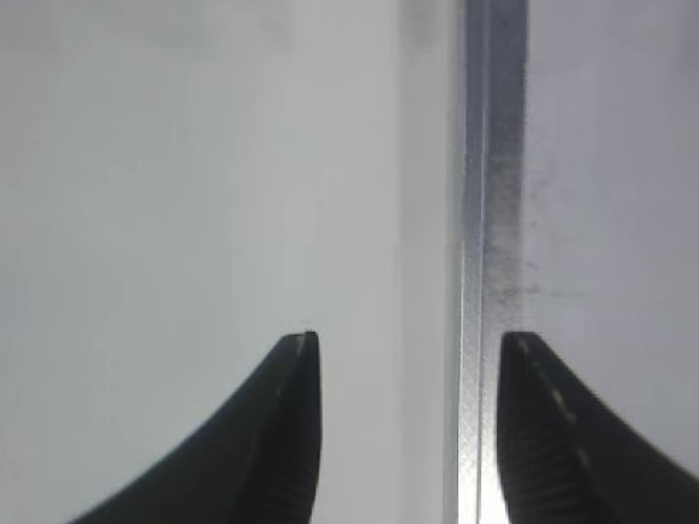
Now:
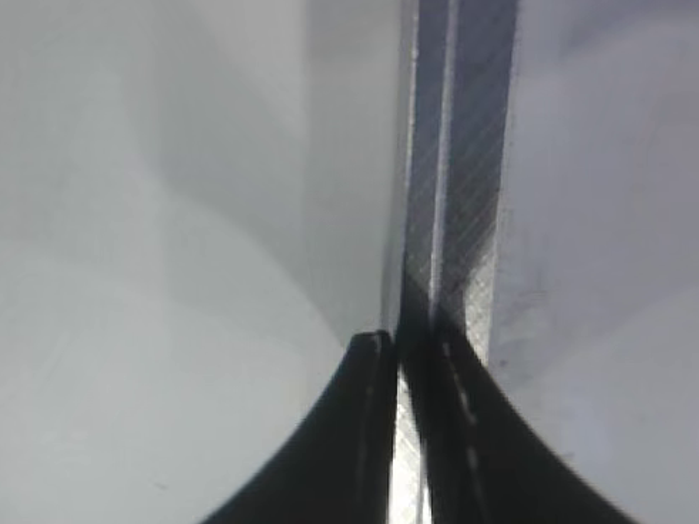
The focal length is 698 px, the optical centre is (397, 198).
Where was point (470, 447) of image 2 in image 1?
on the gripper
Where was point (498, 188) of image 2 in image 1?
[518, 104]
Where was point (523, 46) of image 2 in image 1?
[528, 10]
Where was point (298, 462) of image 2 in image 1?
on the gripper
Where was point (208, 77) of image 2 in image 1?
[335, 41]
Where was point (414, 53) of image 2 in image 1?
[460, 18]
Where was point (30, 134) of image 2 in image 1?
[230, 80]
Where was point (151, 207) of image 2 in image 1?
[299, 125]
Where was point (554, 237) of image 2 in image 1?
[558, 136]
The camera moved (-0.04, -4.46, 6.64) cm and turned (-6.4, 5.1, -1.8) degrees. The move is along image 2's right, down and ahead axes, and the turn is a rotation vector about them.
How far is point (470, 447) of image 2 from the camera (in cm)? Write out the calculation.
In image 1: it moves with the camera, so can't triangulate
Depth by eye ≈ 8.1 cm
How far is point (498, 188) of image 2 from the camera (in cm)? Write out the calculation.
In image 1: (518, 104)
Lens distortion: small
Corrected for the turn = (518, 104) rotated by (6.4, -5.1, 1.8) degrees = (461, 28)
Shift in y = 28 - 188 = -160 px
Pixels from centre = 28 - 198 = -170 px
Depth = (focal length * move down - pixels from centre * move ahead) / shift = (698 * (-4.46) - (-170) * 6.64) / (-160) = (-3113.08 - (-1128.8)) / (-160) = -1984.28 / (-160) = 12.4 cm
